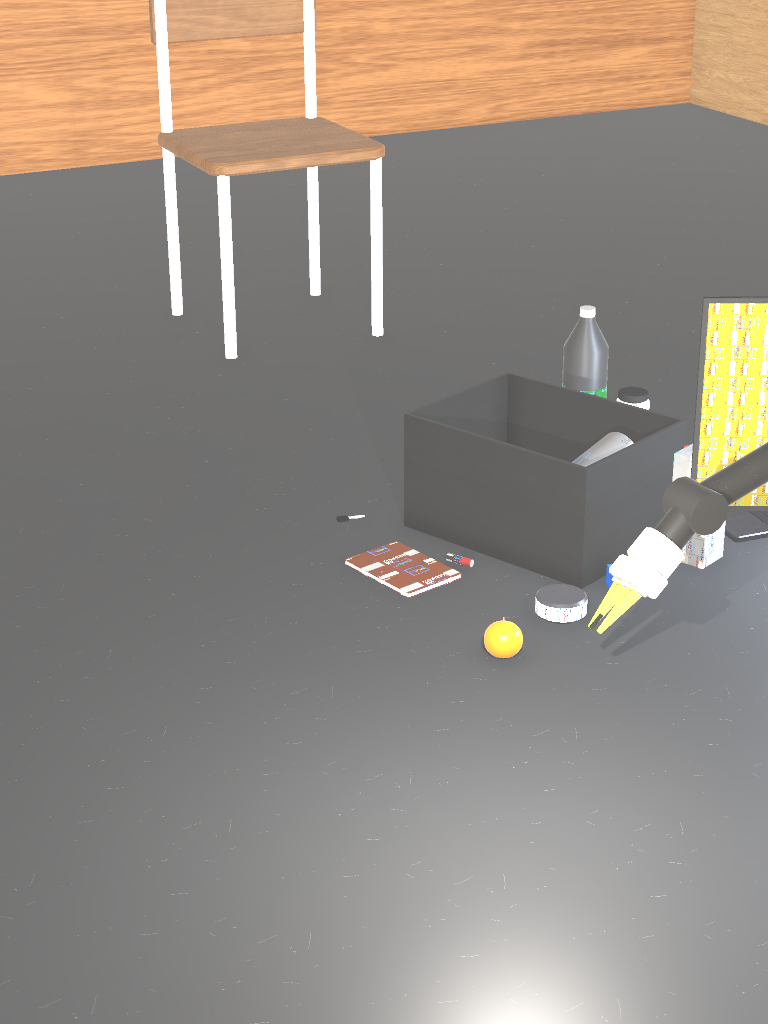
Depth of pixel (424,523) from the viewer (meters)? 3.16 m
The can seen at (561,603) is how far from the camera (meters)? 2.83 m
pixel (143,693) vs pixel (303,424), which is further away pixel (303,424)
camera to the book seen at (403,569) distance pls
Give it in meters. 3.01 m
